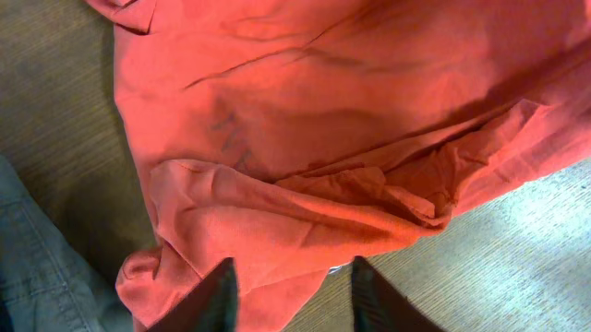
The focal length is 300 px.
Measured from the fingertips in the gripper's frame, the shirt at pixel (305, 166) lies 0.7 cm right, 3.1 cm down and 14.0 cm forward.
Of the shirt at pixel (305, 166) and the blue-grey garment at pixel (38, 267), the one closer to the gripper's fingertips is the shirt.
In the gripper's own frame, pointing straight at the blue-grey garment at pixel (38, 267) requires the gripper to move down.
